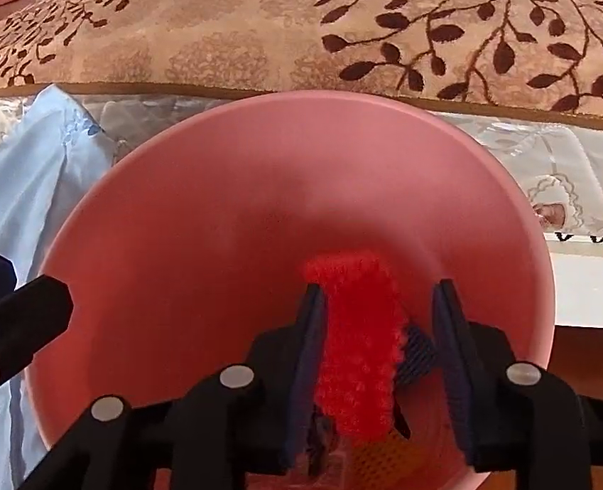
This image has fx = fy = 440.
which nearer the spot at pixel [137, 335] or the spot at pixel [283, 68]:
the spot at pixel [137, 335]
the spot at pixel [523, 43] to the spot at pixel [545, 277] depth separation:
132 mm
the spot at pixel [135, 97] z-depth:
398 mm
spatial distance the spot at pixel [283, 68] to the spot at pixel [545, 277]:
264 mm
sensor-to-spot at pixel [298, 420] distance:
82 mm
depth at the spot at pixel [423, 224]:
236 mm
